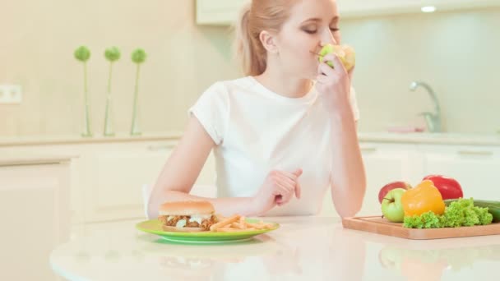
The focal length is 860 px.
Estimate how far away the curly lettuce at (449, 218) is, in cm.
170.6
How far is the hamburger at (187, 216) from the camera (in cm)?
160.2
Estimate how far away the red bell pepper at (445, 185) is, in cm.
197.5
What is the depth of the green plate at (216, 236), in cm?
157.7
